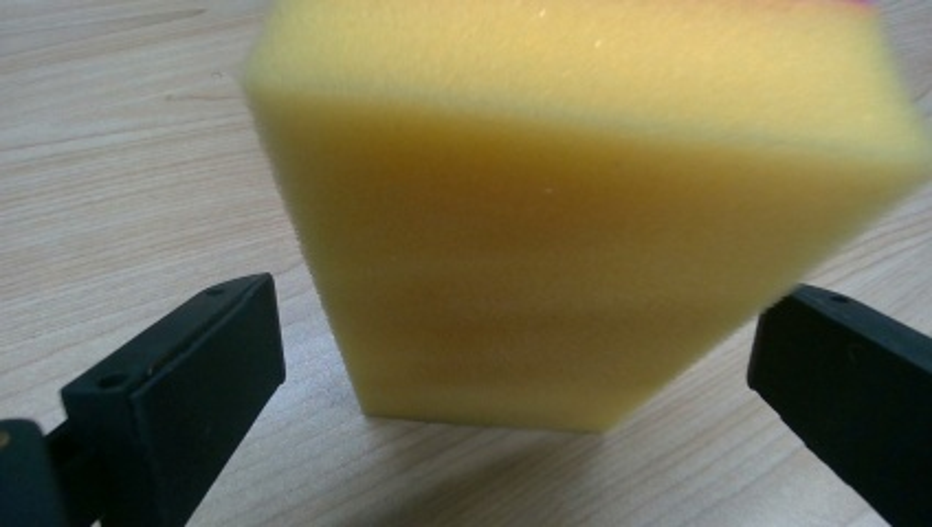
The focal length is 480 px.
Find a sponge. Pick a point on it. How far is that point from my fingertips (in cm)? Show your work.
Where the fingertips would meet: pixel (506, 295), depth ~ 11.4 cm
Sponge: pixel (572, 209), depth ~ 5.4 cm
Forward = object depth - fingertip depth = 5.4 - 11.4 = -6.0 cm
Right of the fingertips ~ 0.3 cm
Down from the fingertips ~ -1.4 cm
Distance = sqrt(forward**2 + right**2 + down**2) = sqrt((-6.0)**2 + 0.3**2 + (-1.4)**2) = 6.2 cm
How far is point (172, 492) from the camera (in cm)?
6.2
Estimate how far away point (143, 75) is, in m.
0.20
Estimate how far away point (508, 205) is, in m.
0.05
